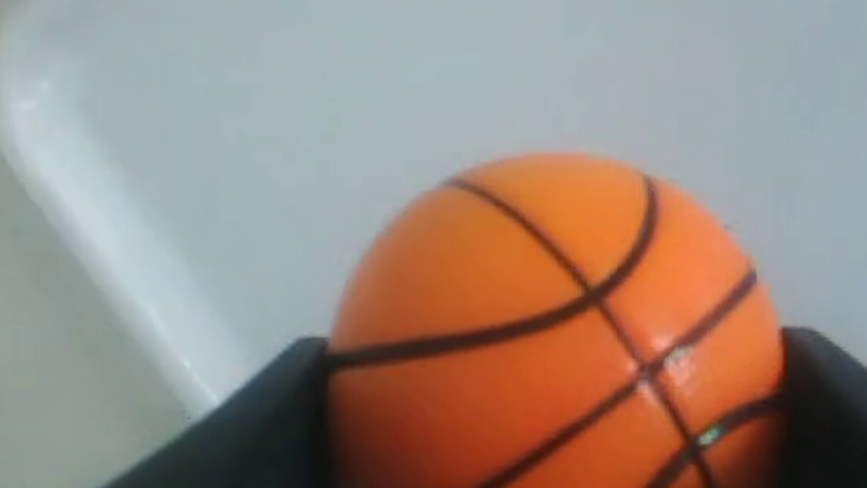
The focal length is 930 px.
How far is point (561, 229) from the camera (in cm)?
10.5
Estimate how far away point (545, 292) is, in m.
0.10
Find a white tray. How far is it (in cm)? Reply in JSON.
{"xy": [837, 2], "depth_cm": 19.7}
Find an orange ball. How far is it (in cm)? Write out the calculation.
Location: (559, 336)
Opposite edges: (330, 394), (776, 407)
Size in pixels = sqrt((776 - 330)^2 + (407 - 394)^2) = 446 px
Physical size ≈ 5.0 cm
Depth = focal length * physical size / size in pixels = 930 * 5.0 / 446 = 10.4 cm
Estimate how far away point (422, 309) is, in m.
0.10
